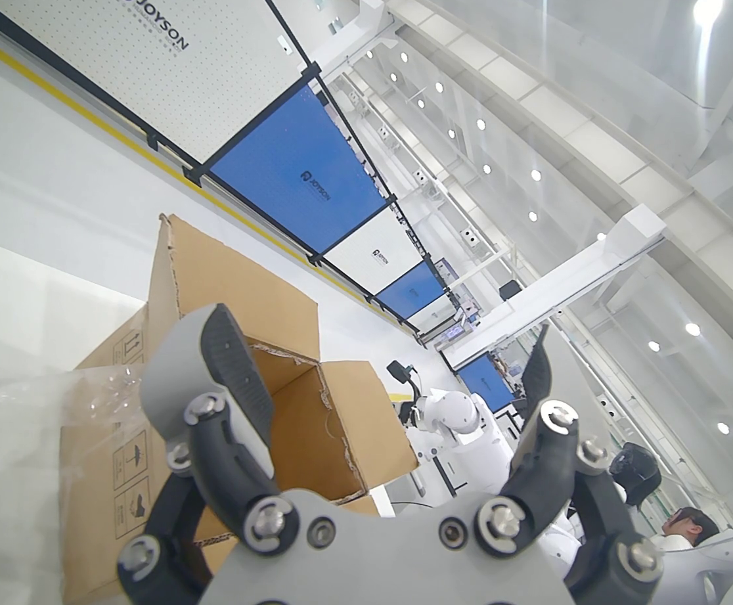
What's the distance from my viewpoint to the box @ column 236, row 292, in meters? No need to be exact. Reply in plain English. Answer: From the lens, the box @ column 236, row 292 is about 0.44 m away.
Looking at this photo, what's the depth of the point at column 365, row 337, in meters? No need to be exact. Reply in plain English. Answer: Along the camera's viewing axis, the point at column 365, row 337 is 3.74 m out.
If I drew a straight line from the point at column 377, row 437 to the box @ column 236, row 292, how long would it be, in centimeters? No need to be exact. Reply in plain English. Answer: The distance separating the point at column 377, row 437 and the box @ column 236, row 292 is roughly 33 cm.
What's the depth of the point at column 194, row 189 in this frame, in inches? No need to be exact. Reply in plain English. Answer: Along the camera's viewing axis, the point at column 194, row 189 is 89 in out.
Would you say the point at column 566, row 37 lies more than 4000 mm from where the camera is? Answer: Yes.
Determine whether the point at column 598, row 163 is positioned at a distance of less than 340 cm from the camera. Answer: No.
